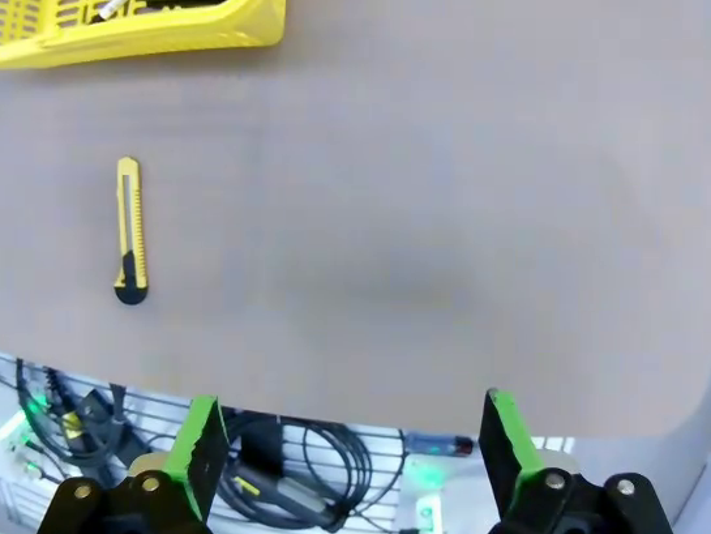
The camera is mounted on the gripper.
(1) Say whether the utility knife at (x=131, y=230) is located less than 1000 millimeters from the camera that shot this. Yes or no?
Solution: Yes.
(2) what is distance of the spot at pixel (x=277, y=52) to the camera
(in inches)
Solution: 15.2 inches from the camera.
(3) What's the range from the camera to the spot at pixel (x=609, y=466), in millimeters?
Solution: 1431 millimeters or so.
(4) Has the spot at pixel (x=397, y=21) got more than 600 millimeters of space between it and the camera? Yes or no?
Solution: No.
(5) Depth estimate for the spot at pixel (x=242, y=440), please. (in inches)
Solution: I'd say 24.2 inches.
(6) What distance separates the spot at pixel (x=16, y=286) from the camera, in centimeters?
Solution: Somewhere near 45.9 centimeters.
